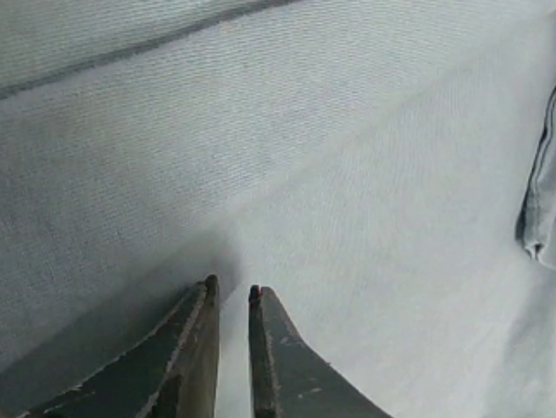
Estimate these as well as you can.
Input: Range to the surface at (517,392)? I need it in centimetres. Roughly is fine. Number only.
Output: 35
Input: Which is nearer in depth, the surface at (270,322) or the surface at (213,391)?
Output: surface at (270,322)
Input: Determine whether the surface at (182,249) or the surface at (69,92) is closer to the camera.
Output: surface at (69,92)
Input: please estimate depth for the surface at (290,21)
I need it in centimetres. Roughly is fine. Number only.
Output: 15
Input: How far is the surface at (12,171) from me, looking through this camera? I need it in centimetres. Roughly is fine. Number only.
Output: 10
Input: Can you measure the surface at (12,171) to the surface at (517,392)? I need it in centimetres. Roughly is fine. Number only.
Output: 31
